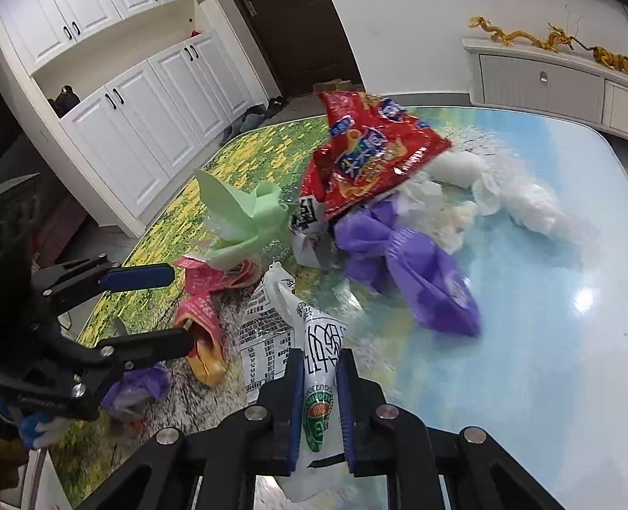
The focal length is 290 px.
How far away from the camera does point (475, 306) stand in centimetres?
12.9

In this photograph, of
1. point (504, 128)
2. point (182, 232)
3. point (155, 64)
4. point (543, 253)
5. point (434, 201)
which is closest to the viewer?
point (543, 253)

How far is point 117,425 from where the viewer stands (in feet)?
0.547

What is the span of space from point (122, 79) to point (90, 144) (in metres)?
0.465

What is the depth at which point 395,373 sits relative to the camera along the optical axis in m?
0.133

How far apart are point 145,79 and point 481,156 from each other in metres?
1.976

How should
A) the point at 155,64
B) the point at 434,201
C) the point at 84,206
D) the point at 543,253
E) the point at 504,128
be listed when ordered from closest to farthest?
the point at 543,253 → the point at 434,201 → the point at 504,128 → the point at 155,64 → the point at 84,206

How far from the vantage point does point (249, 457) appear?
0.058 metres

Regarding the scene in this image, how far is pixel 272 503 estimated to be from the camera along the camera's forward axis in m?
0.104

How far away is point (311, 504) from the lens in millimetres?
100

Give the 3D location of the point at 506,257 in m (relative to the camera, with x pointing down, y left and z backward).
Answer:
(-0.002, -0.120, -0.150)

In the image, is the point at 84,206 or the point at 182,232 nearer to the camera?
the point at 182,232

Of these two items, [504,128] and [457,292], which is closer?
[457,292]

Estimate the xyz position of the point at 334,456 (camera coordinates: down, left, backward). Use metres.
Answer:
(0.081, -0.008, -0.095)

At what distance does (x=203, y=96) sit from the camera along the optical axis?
5.835 ft

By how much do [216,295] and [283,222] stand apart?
0.095 metres

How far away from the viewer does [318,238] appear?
18.1cm

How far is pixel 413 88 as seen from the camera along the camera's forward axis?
1311 millimetres

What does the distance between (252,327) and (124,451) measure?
16.1 centimetres

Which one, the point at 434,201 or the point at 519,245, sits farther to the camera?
the point at 434,201

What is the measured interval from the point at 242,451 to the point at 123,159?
182.7 cm

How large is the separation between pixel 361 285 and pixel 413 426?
117 mm

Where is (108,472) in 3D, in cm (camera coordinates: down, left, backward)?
(17.0, 17.2, -13.6)
